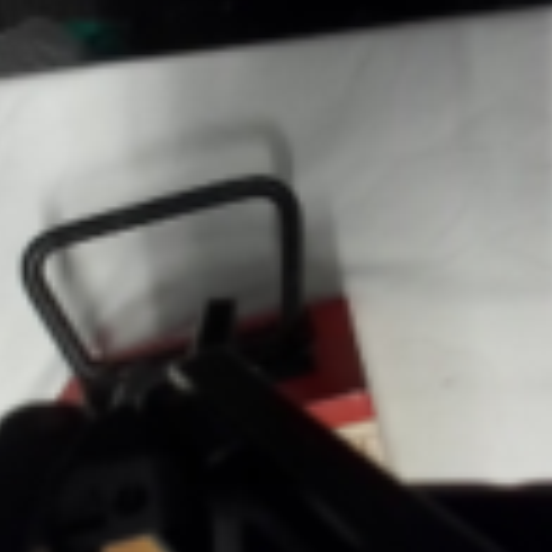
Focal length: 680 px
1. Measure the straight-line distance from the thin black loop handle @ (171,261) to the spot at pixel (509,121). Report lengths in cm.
About 15.1 centimetres.
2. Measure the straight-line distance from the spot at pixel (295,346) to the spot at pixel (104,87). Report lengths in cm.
About 12.8 centimetres.
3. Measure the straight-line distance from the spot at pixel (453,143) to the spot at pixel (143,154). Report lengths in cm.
About 12.6 centimetres.
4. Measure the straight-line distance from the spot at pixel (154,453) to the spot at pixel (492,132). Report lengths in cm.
About 21.5 centimetres.
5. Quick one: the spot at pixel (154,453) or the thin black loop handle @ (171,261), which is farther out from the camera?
The thin black loop handle @ (171,261).
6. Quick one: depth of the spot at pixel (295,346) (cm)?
About 26.8 centimetres.
